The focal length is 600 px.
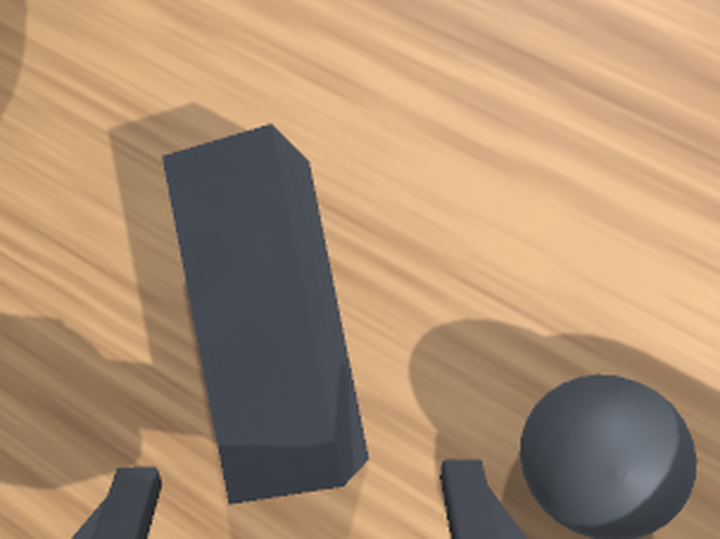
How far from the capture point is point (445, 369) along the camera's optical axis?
0.610ft

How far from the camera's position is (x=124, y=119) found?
0.22 meters

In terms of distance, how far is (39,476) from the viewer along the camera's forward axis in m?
0.21

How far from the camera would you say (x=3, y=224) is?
0.738 feet

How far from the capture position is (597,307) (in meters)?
0.18

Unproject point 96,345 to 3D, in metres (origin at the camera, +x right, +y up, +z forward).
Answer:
(-0.094, -0.028, 0.212)

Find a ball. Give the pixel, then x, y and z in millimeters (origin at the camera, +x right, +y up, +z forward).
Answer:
[607, 457], at (57, -44, 135)

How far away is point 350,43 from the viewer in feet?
0.67

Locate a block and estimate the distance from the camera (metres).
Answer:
(264, 316), 0.162 metres

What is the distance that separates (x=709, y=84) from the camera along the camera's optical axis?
18.0 cm

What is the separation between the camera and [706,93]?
0.591ft
